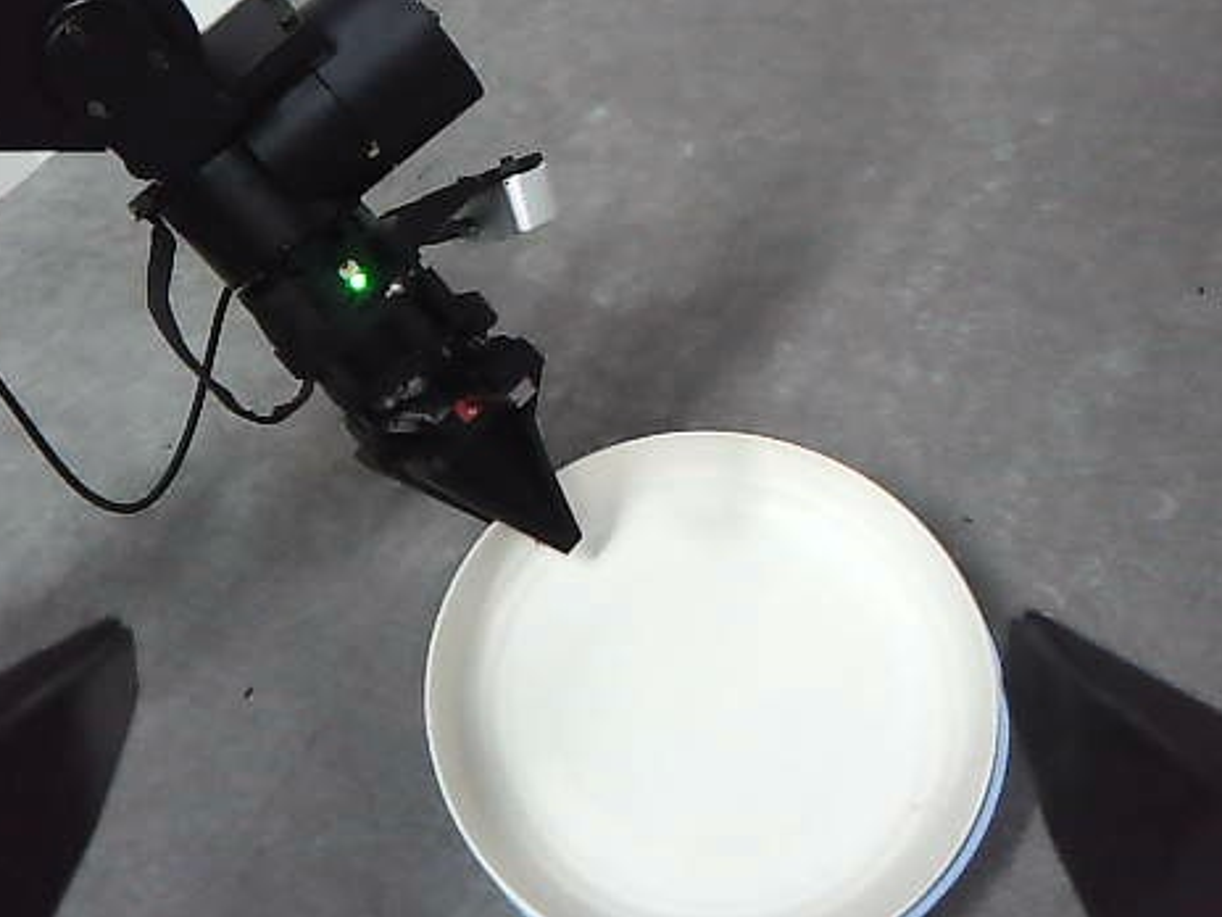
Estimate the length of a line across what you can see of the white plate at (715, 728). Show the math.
Actual size ~ 19.9 cm
Edges: (502, 885), (934, 540)
Size in the image = sqrt((934 - 502)**2 + (885 - 540)**2) = 553 px
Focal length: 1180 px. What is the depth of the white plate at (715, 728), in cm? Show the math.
Distance from the camera = focal length * actual size / size in the image = 1180 * 19.9 / 553 = 42.5 cm
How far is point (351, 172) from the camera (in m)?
0.38
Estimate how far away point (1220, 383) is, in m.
0.50
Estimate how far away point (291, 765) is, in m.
0.48
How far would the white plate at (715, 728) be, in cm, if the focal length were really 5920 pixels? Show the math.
Distance from the camera = focal length * actual size / size in the image = 5920 * 19.9 / 553 = 213.0 cm
